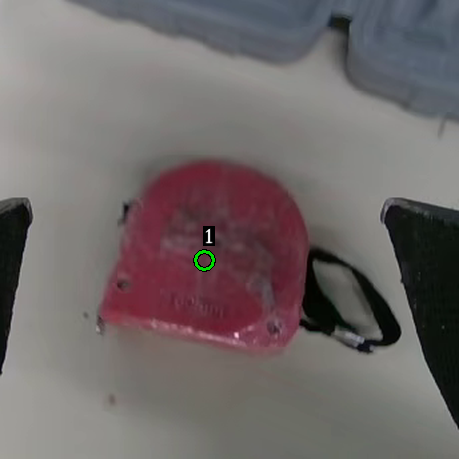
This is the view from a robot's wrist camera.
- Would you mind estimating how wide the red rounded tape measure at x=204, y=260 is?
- 5.5 cm
